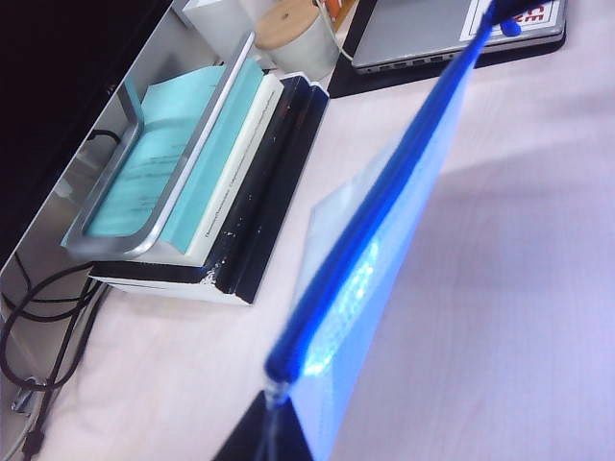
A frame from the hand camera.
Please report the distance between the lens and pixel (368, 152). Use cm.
47.5 cm
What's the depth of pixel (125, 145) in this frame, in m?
0.531 m
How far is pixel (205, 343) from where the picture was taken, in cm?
44.1 cm
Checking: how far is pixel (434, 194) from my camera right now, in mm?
402 mm
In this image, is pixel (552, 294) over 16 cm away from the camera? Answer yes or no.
yes
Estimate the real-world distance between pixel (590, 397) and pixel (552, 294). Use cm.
7.1 cm
